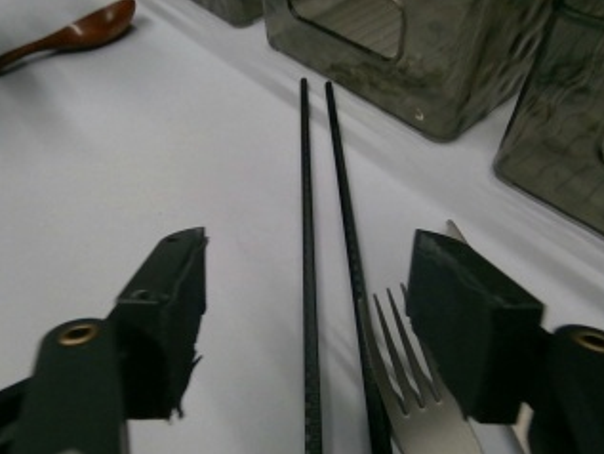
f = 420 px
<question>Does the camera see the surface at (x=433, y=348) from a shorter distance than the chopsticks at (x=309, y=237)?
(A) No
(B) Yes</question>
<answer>(B) Yes</answer>
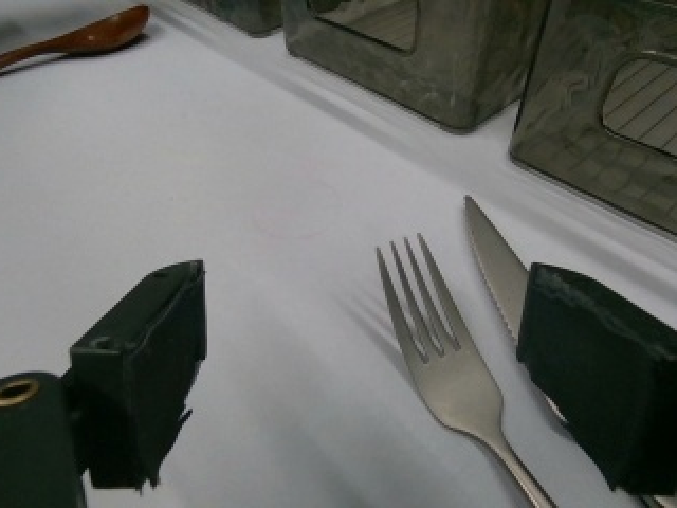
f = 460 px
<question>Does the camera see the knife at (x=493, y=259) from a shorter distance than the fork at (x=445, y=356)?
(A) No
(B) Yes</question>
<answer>(A) No</answer>
